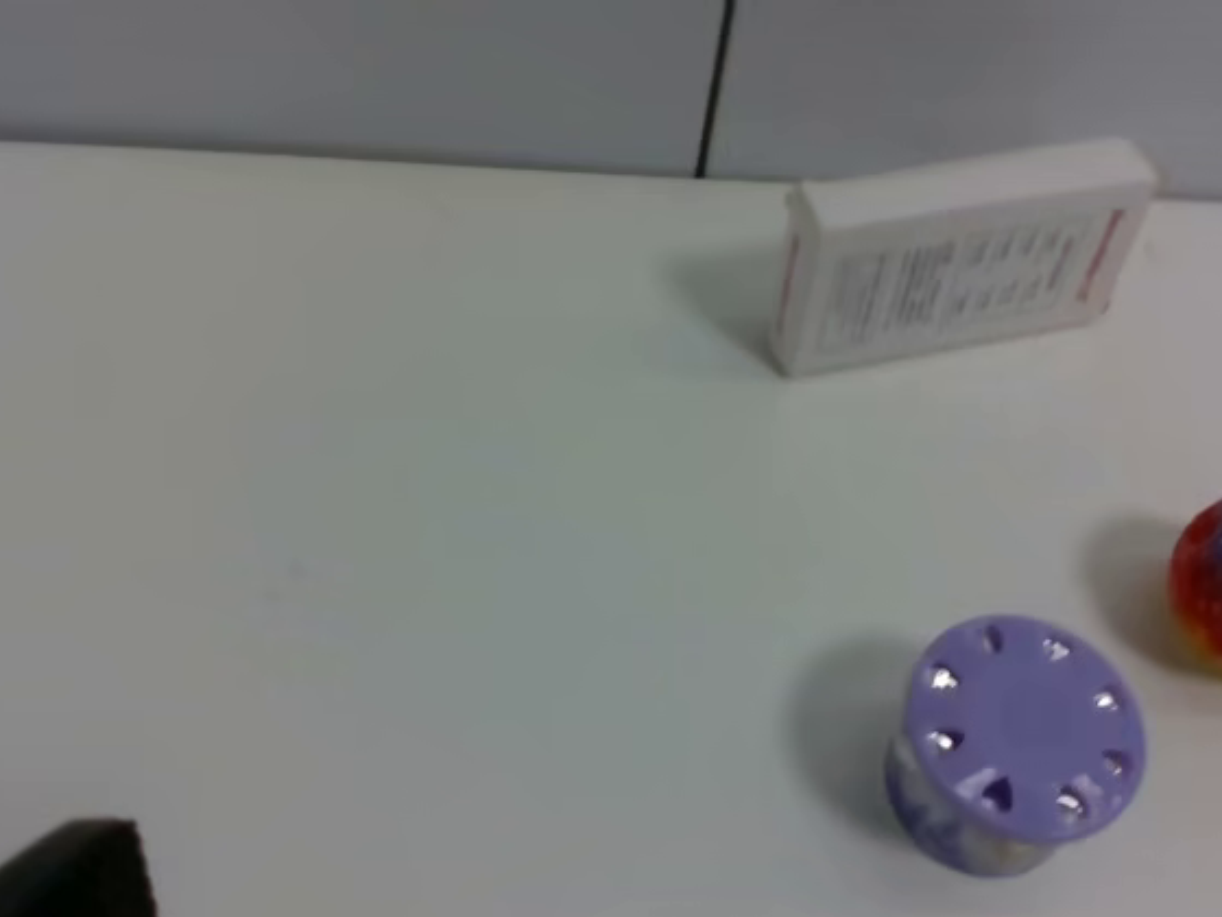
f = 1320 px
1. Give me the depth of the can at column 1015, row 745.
Around 39.5 cm.
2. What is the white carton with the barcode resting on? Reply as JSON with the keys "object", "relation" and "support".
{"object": "white carton", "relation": "on", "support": "white surface"}
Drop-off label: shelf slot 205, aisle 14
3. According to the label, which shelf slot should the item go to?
Slot 205
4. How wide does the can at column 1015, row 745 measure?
Around 8.2 cm.
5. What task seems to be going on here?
Possibly picking up or sorting small items
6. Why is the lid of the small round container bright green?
It isn't green; it's purple.
